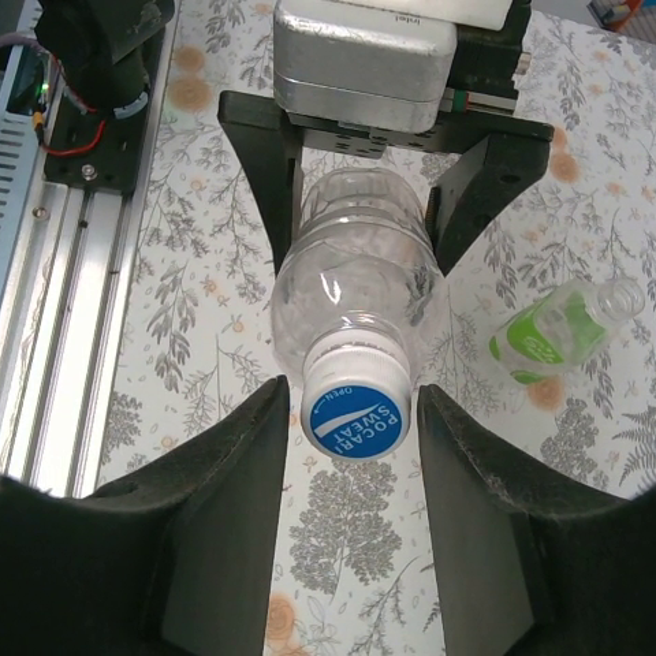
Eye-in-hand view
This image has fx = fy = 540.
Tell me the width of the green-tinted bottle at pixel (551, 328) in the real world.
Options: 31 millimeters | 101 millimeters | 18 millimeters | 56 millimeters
56 millimeters
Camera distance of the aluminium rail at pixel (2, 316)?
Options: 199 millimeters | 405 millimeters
405 millimeters
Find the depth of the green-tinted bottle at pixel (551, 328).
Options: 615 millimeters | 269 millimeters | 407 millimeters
407 millimeters
